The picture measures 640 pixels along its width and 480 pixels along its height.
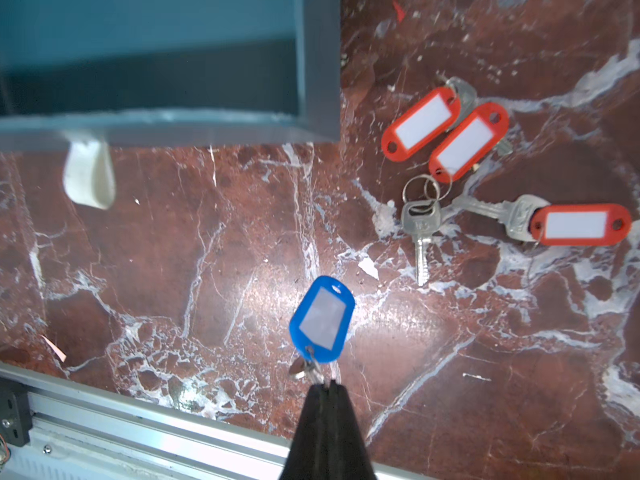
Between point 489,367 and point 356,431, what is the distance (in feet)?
0.506

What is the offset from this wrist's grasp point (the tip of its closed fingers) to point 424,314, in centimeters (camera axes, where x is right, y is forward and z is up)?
(7.0, 8.9, 0.3)

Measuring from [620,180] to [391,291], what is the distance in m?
0.139

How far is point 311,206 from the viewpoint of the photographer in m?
0.191

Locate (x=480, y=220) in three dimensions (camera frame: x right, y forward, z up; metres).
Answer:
(0.100, 0.166, 0.011)

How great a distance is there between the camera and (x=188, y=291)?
229 mm

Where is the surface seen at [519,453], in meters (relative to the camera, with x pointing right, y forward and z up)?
(0.139, 0.184, -0.139)

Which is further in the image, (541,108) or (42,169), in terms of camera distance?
(42,169)

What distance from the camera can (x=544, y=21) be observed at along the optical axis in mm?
143

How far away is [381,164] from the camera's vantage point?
175 mm

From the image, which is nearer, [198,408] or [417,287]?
[417,287]

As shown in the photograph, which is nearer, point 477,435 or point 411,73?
point 411,73

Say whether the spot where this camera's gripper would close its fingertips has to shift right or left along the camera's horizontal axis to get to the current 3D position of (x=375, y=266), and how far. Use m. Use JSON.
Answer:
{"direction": "right", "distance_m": 0.036}

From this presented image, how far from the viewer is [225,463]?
0.817ft

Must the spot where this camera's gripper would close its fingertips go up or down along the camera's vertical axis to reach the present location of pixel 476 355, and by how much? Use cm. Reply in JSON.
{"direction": "down", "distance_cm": 2.2}

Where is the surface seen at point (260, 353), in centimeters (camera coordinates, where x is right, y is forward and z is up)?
(-4.9, 22.2, -8.7)

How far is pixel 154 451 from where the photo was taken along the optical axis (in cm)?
27.1

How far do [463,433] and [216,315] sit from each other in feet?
0.674

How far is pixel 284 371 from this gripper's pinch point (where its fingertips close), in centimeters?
13.7

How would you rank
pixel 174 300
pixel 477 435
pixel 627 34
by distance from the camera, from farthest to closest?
1. pixel 174 300
2. pixel 477 435
3. pixel 627 34

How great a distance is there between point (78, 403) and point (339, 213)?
1.104 feet

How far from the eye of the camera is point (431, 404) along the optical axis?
0.194 metres

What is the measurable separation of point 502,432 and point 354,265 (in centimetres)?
14.9

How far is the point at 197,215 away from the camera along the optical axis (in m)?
0.215

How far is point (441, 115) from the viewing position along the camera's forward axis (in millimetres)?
159

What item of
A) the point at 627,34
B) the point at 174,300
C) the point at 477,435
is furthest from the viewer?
the point at 174,300

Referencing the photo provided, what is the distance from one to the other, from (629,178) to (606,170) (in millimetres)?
12
